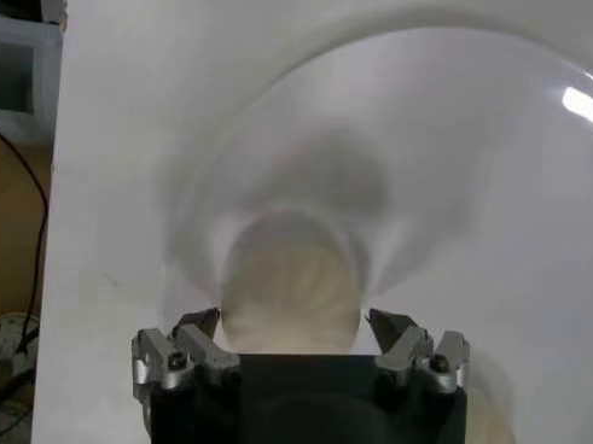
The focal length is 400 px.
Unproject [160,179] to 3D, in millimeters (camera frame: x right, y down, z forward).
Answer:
(-85, -27, 242)

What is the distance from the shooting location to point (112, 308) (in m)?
0.24

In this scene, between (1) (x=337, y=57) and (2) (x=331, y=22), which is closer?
(1) (x=337, y=57)

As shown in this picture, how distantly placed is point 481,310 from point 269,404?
0.562 feet

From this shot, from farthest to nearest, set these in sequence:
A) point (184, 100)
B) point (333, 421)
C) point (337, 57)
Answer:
point (184, 100) > point (337, 57) > point (333, 421)

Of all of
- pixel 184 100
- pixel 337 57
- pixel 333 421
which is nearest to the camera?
pixel 333 421

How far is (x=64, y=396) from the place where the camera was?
0.809ft

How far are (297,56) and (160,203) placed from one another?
12.4cm

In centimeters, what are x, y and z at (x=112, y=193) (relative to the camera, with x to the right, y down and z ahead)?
(-11.5, -1.8, 24.1)

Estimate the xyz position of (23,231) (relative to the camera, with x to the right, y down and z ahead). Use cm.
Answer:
(-65.1, 2.1, 90.2)

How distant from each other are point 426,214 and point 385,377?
12.1cm

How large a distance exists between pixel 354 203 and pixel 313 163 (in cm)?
3.5

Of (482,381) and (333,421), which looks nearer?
(333,421)

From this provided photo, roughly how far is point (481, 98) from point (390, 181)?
0.07m

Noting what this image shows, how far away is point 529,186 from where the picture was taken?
24.6 cm

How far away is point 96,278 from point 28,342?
601mm

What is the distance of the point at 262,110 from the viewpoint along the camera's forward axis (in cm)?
22.0

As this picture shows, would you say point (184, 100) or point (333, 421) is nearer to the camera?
point (333, 421)

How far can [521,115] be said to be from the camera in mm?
235

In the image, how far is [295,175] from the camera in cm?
23.6

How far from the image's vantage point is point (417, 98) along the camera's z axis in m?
0.23

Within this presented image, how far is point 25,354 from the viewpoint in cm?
68.1

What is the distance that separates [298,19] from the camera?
24.0cm
